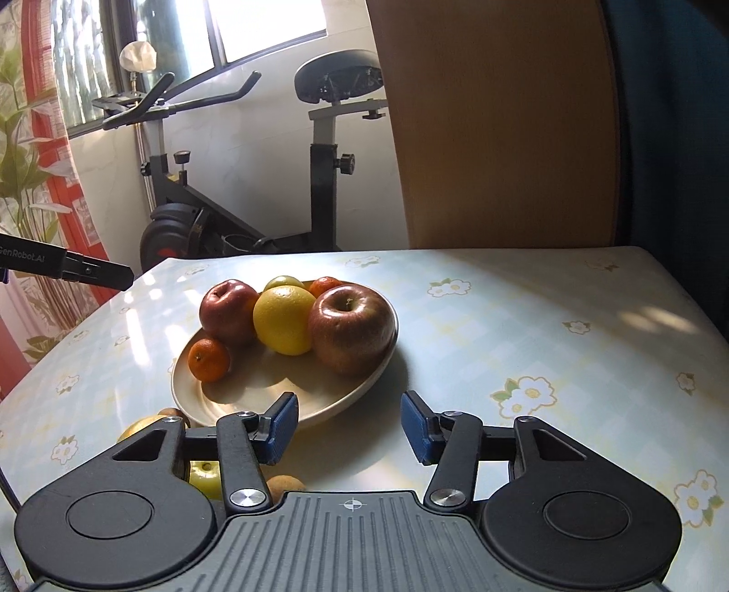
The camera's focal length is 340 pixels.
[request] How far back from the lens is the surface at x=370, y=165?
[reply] roughly 102.2 centimeters
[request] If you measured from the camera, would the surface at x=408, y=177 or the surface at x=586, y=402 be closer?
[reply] the surface at x=586, y=402
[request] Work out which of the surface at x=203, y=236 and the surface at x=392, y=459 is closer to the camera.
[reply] the surface at x=392, y=459
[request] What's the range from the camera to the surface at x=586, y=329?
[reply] roughly 24.4 centimeters
